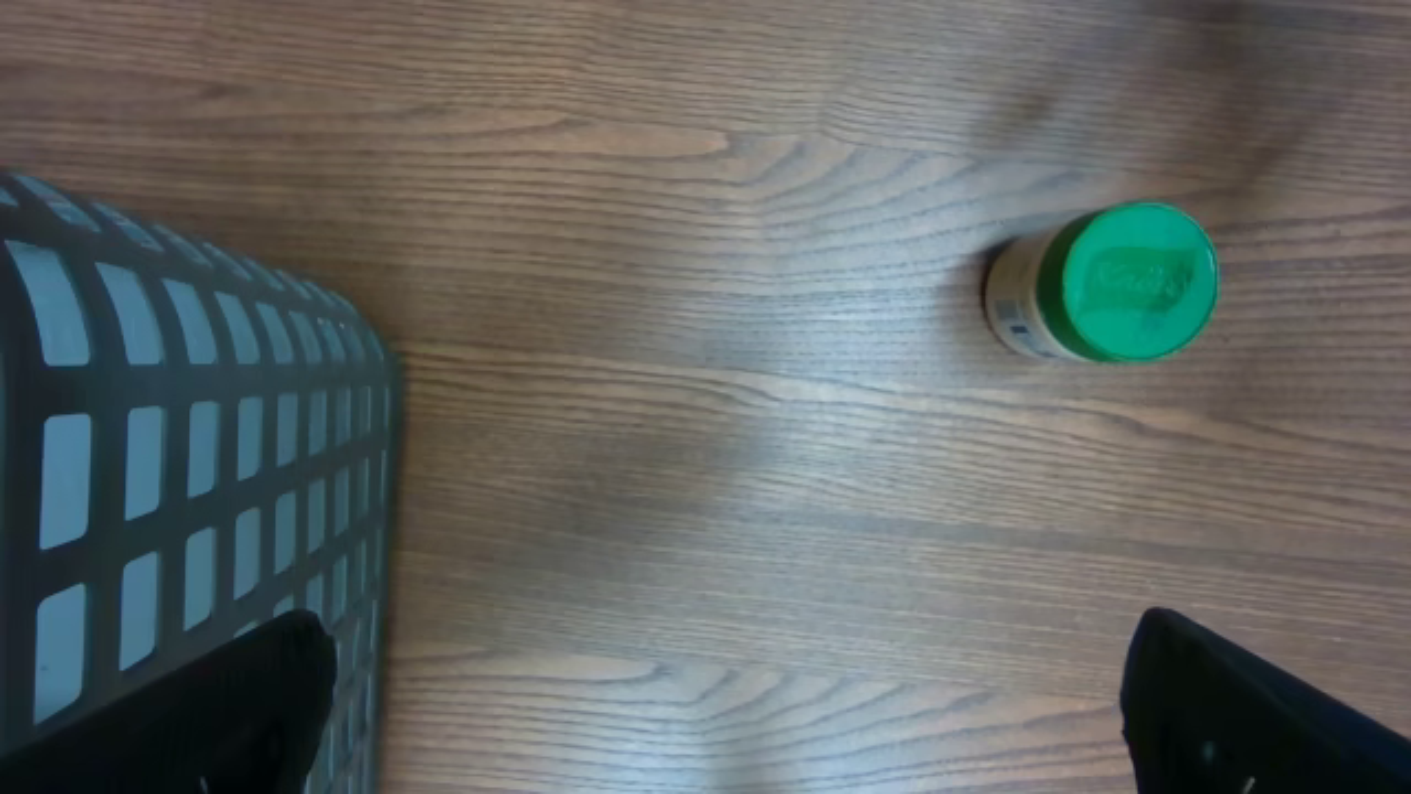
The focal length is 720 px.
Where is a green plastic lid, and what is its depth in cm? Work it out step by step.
Position in the image: (1129, 274)
Edge pixels: (1039, 282), (1218, 282)
Apparent span = 1218 − 1039 = 179 px
Physical span ≈ 7.0 cm
Depth = focal length × physical span / apparent span = 720 × 7.0 / 179 = 28.2 cm
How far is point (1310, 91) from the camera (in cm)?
36.9
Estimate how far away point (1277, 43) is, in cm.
36.7
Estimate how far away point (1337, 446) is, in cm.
38.4
